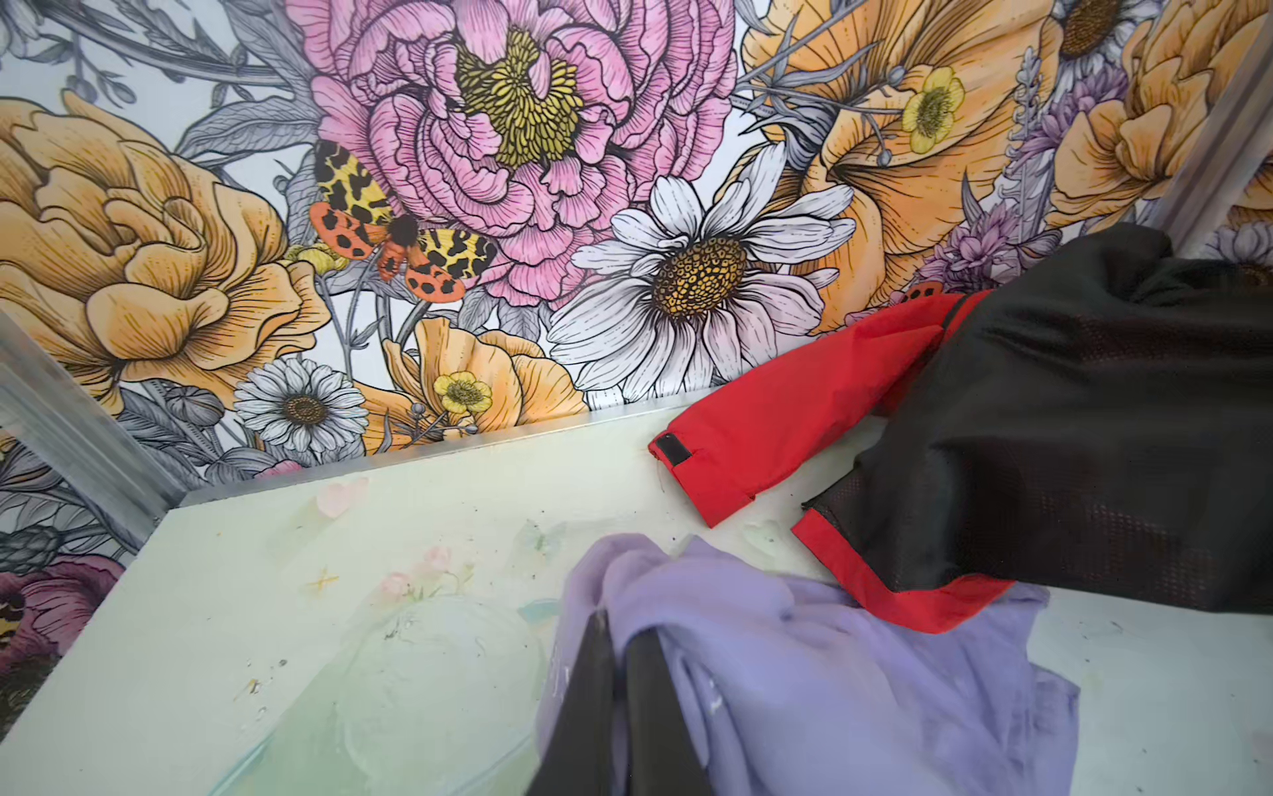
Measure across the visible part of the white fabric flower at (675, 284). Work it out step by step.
True size ~ 33.3 cm
Edge pixels: (552, 321), (852, 233)
Size in pixels = sqrt((852 - 552)**2 + (321 - 233)**2) = 313 px
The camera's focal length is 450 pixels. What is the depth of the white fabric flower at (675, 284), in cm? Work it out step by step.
Depth = focal length * true size / size in pixels = 450 * 33.3 / 313 = 47.9 cm
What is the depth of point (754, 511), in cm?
40.4
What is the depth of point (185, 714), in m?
0.327
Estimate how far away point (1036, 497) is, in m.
0.249
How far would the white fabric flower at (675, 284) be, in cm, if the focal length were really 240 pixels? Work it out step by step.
Depth = focal length * true size / size in pixels = 240 * 33.3 / 313 = 25.5 cm
